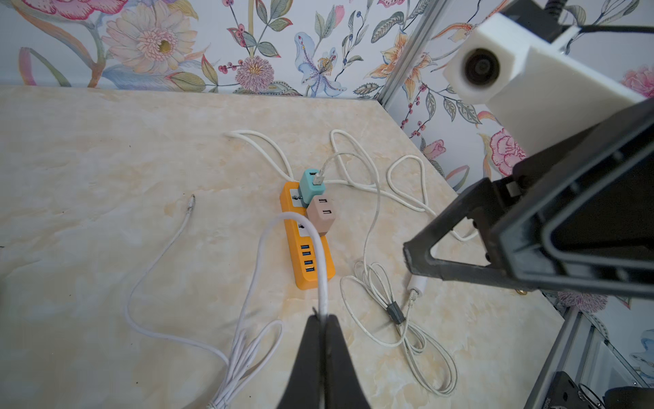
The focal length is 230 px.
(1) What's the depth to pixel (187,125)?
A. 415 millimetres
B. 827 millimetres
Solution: A. 415 millimetres
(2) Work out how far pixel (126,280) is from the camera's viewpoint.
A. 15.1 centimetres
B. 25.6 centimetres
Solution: B. 25.6 centimetres
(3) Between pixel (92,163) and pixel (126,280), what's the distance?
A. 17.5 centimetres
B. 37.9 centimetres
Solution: A. 17.5 centimetres
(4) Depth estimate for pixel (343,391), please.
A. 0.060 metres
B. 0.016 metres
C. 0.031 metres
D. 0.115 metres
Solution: A. 0.060 metres
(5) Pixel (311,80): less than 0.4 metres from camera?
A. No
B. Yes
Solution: A. No
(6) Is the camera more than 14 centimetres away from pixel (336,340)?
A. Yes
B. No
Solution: B. No
